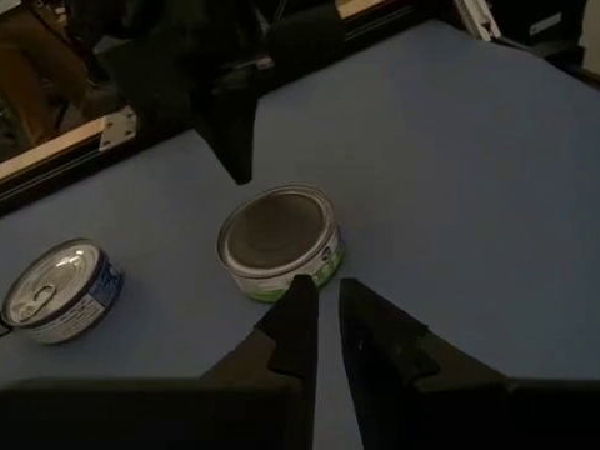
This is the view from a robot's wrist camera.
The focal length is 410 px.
Input: Camera distance of the tin @ (280, 241)? Use centimeters.
Output: ~25.2 cm
Input: camera to pixel (329, 411) distance pls
Use centimeters.
Output: ~21.3 cm
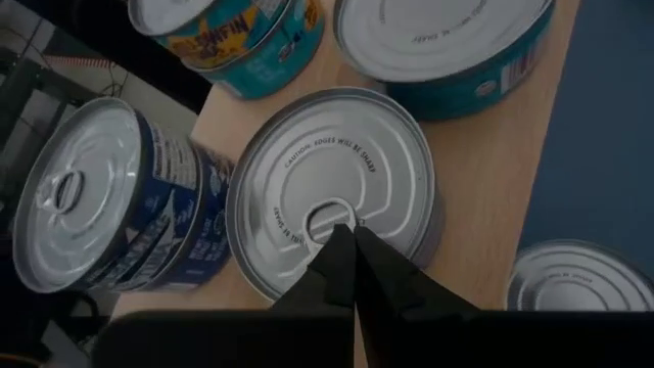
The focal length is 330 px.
Input: Camera distance of pixel (135, 246)? Use centimeters.
Output: ~12.4 cm
Input: camera to the silver-topped tin @ (327, 194) distance pls
Use centimeters.
Output: ~11.8 cm
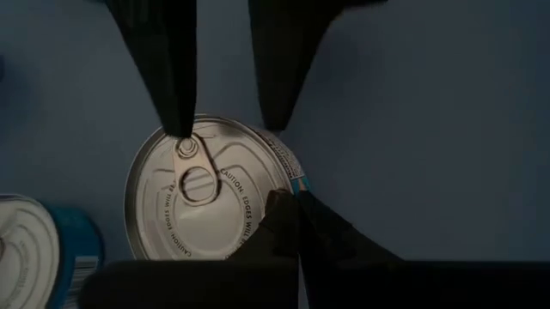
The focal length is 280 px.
Input: Camera distance of the silver lid @ (202, 193)? Use centimeters.
Output: ~12.0 cm
Input: camera to pixel (236, 183) distance pls
Use centimeters.
Output: ~11.6 cm
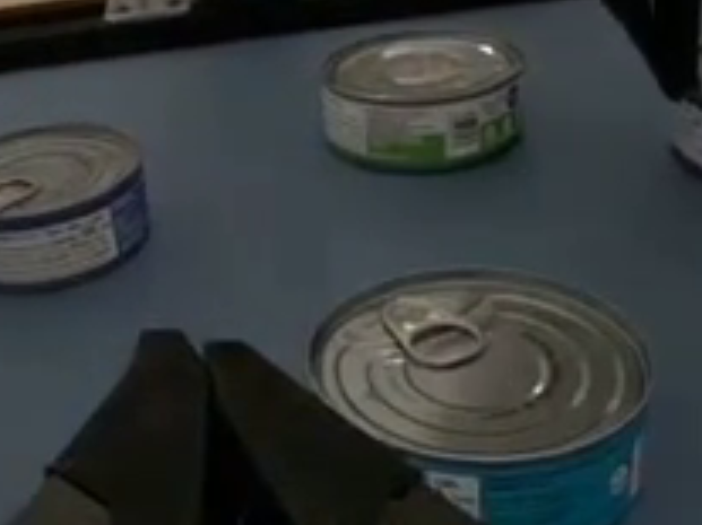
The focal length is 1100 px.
Input: Camera distance of the teal-sided tin @ (479, 384)? Use centimeters.
Output: ~29.1 cm
Input: camera to pixel (289, 82) distance pls
Use centimeters.
Output: ~56.2 cm
